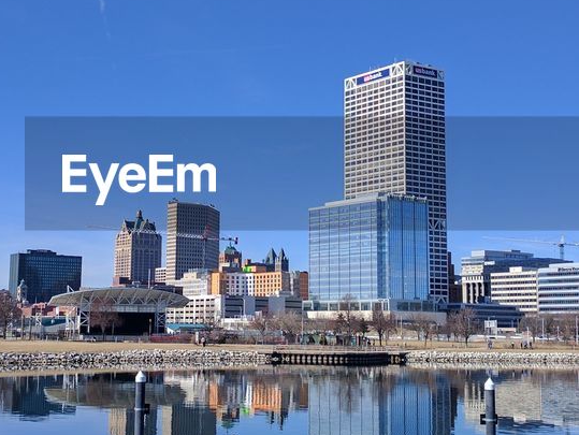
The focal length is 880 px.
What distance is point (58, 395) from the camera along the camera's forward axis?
5883cm

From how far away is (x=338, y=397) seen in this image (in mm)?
65377

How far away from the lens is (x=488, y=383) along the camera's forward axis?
1169 inches

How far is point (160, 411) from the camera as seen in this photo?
49640 mm
